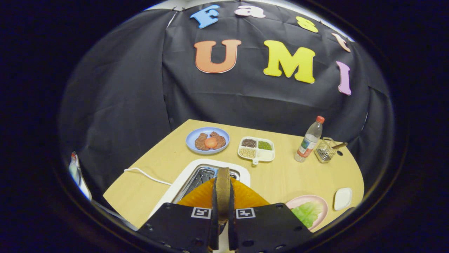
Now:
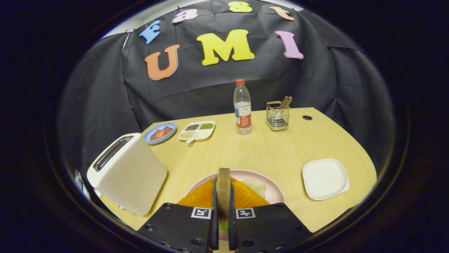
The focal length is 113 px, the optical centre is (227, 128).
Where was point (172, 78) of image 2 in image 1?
[224, 75]
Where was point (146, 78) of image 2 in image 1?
[191, 66]
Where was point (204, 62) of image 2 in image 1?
[265, 71]
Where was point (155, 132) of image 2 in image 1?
[201, 136]
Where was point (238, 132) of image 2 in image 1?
[295, 159]
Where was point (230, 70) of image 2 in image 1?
[288, 88]
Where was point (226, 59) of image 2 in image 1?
[288, 75]
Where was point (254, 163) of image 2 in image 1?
[310, 190]
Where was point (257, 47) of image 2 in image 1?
[318, 73]
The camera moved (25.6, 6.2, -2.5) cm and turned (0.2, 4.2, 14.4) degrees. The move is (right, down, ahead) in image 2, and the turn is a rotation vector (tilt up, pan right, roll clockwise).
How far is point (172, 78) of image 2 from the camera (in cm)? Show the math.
In image 1: (224, 75)
Lens distortion: too large to triangulate
Depth ~ 67.3 cm
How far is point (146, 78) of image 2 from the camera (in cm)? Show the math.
In image 1: (191, 66)
Lens distortion: too large to triangulate
Depth ~ 64.5 cm
